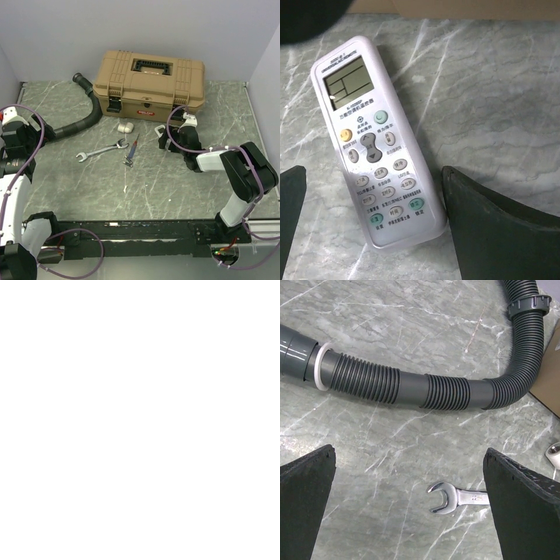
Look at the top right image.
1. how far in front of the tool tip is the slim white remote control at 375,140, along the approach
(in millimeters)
14 millimeters
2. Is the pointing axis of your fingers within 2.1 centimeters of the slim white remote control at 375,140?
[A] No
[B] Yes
[B]
